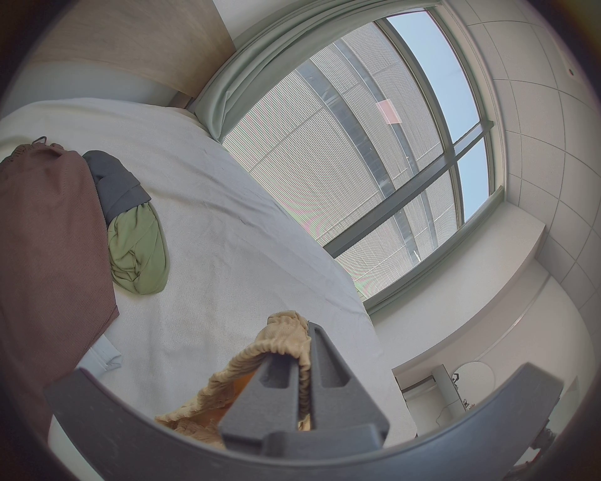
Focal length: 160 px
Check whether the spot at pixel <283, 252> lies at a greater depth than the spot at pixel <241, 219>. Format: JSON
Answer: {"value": true}
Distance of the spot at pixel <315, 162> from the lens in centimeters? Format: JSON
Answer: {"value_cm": 114.1}
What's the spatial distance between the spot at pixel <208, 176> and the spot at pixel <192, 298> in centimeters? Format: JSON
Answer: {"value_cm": 45.0}
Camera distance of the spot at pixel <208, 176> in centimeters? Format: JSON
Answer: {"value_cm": 50.6}
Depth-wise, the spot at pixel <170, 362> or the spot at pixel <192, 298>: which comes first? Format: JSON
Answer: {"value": "spot at pixel <170, 362>"}
